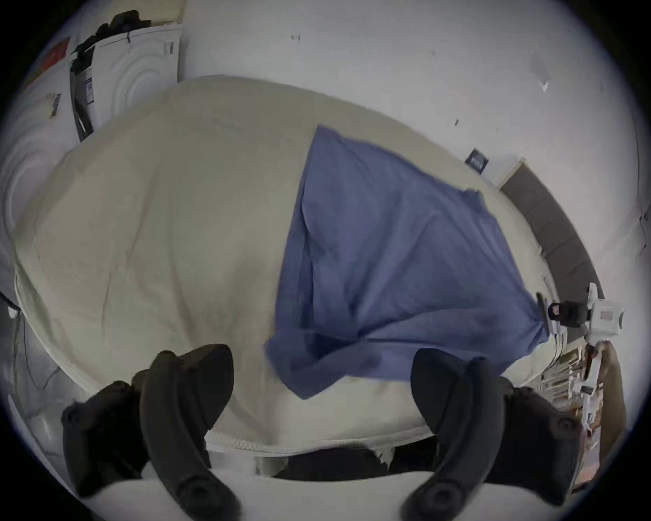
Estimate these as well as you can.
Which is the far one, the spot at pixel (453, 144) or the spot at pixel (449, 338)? spot at pixel (453, 144)
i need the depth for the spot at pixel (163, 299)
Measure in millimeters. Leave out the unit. 137
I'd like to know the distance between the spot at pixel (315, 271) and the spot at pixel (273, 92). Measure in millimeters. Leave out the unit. 724
